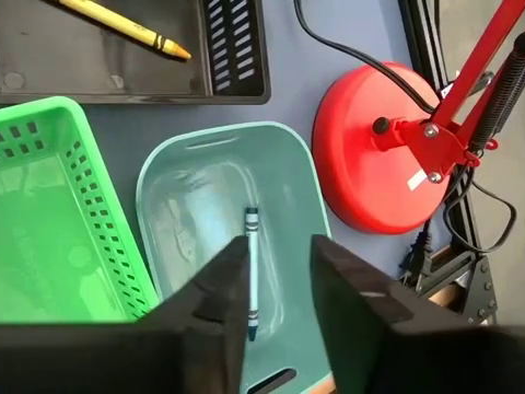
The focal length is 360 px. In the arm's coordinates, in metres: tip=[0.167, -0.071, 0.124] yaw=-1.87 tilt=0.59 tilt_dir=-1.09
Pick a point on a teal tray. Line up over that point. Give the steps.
Teal tray: at (173, 197)
Where the gripper would land: (173, 232)
Gap right in the image: about 0.000 m
Gap up in the image: about 0.022 m
Image right, in the arm's axes = (cos(yaw), sin(yaw)) = (cos(-1.87), sin(-1.87)) = (-0.295, -0.956)
Image up, in the arm's axes = (-sin(yaw), cos(yaw)) = (0.956, -0.295)
Move = gap right * image right + gap up * image up = 0.000 * (-0.295, -0.956) + 0.022 * (0.956, -0.295) = (0.021, -0.006) m
New position = tip + move = (0.167, -0.071) + (0.021, -0.006) = (0.188, -0.077) m
Length of the move = sqrt(0.021^2 + (-0.006)^2) = 0.022 m
Lined up before moving (within 0.02 m)? 0.022 >= 0.02, so no
